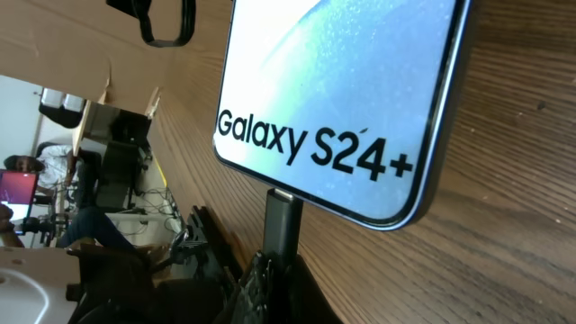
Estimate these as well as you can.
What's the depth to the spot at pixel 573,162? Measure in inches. Roughly 5.7 in
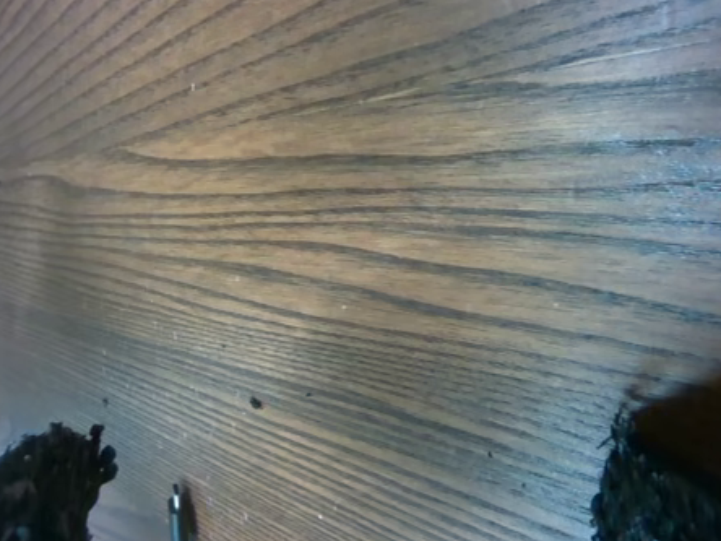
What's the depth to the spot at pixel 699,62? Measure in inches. Roughly 3.0 in
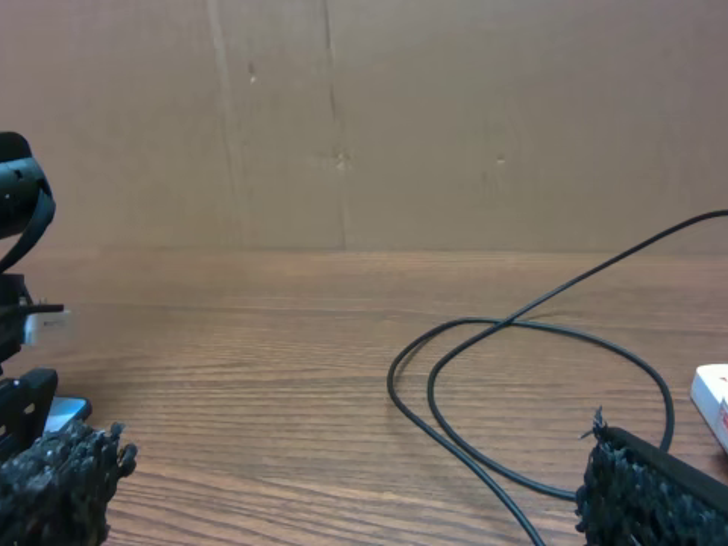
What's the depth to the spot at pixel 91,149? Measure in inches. Roughly 25.7 in
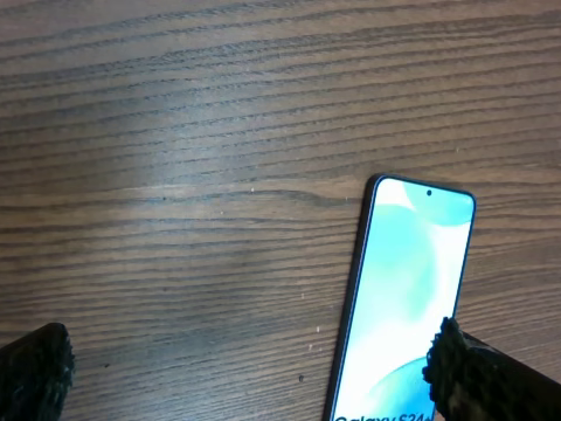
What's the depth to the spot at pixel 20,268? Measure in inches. Roughly 6.1 in
